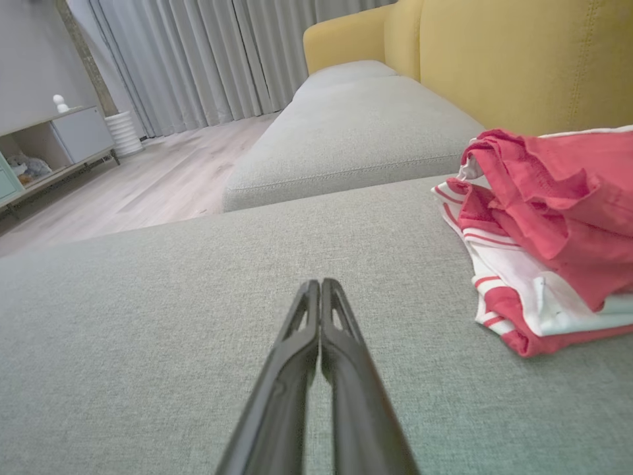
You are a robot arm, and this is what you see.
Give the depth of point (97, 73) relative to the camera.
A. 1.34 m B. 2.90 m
B.
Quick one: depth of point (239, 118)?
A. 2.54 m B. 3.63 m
B.
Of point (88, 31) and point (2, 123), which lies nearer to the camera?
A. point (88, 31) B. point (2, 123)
B.
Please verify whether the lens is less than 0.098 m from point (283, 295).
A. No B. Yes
A.
